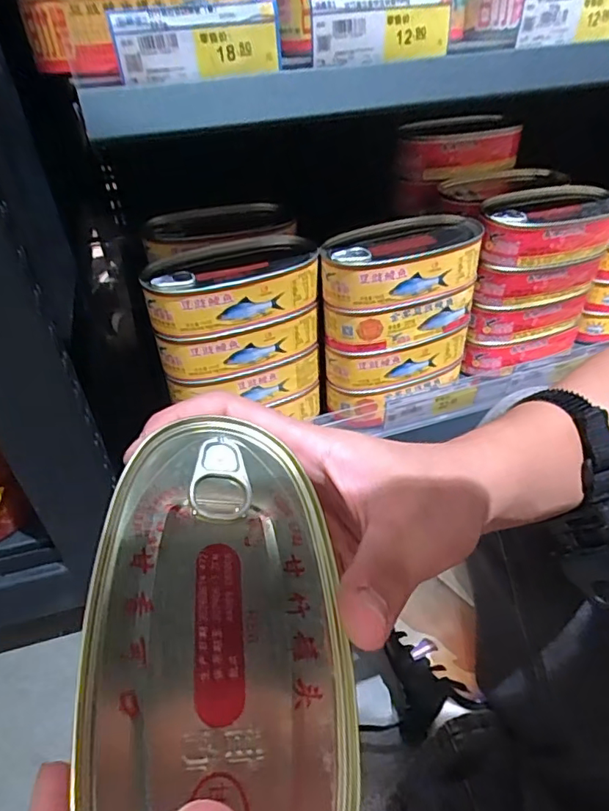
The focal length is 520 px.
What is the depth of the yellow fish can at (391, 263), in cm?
46.4
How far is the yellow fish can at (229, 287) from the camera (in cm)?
44.7
